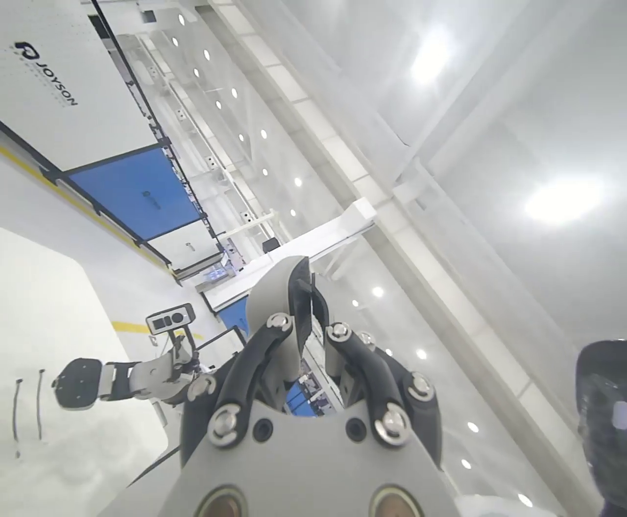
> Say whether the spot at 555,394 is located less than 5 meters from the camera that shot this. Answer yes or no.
yes
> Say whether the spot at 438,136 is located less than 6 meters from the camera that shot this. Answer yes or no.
yes
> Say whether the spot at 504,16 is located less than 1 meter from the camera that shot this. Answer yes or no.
no
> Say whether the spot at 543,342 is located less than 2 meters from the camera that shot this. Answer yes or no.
no
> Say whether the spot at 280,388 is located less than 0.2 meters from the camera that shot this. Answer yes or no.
yes
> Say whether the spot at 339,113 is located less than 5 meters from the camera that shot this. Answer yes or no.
yes
